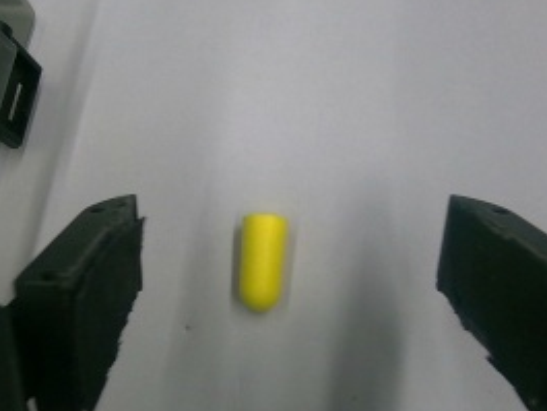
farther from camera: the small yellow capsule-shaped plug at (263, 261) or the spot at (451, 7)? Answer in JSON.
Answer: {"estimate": "spot at (451, 7)"}
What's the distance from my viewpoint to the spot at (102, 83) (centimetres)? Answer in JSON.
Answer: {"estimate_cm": 14.1}
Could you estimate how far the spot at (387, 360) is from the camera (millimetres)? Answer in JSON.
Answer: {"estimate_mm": 122}
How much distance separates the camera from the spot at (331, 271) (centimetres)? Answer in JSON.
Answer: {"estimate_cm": 12.7}
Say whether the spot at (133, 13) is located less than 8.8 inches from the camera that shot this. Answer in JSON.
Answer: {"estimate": true}
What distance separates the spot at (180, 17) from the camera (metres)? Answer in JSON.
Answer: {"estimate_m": 0.148}
